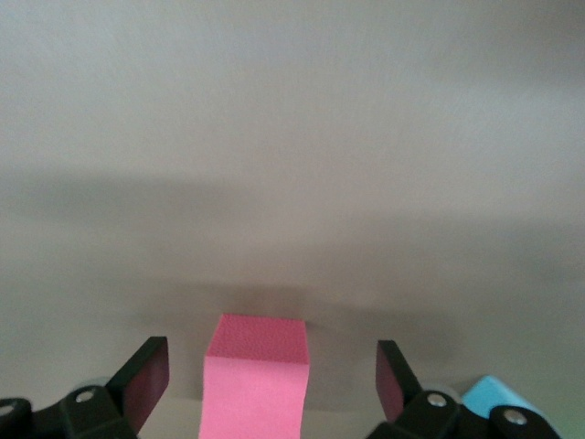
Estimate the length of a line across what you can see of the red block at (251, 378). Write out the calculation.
Actual span ≈ 4.5 cm
Opposite edges: (203, 375), (307, 382)
Span in the image = √((307 - 203)² + (382 - 375)²) = 104 px
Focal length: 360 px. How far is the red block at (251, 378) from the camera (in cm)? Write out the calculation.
Distance from the camera = focal length × actual span / span in the image = 360 × 4.5 / 104 = 15.6 cm
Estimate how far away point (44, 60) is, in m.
0.154
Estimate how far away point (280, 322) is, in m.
0.189
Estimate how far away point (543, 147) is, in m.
0.166
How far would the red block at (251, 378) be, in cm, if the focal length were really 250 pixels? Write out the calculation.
Distance from the camera = focal length × actual span / span in the image = 250 × 4.5 / 104 = 10.8 cm
